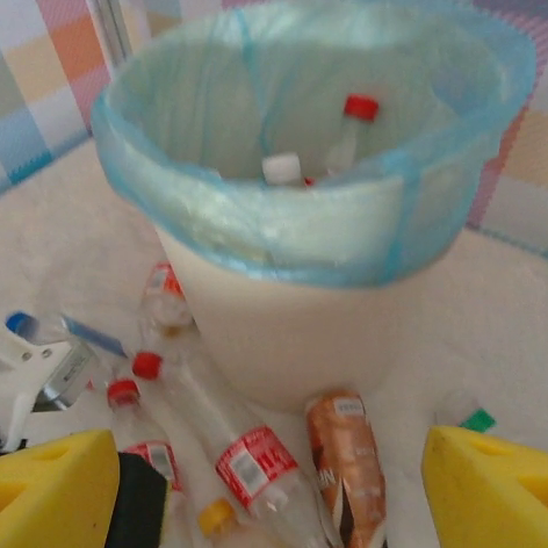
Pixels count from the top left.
Is the pink-labelled bottle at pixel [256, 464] within 75 centimetres of the gripper's fingertips, taking the shortest straight path?
[a] Yes [b] No
a
Considering only the vertical axis of the image, is the round cream-white bin at pixel [302, 279] down or up from the pink-labelled bottle?
[a] down [b] up
b
Along the image's horizontal axis, which side of the jaws does the round cream-white bin at pixel [302, 279] fall on?
[a] right [b] left
a
Does forward motion of 9.1 centimetres put the gripper's fingertips on the near side of the point level with the round cream-white bin at pixel [302, 279]?
[a] No [b] Yes
b
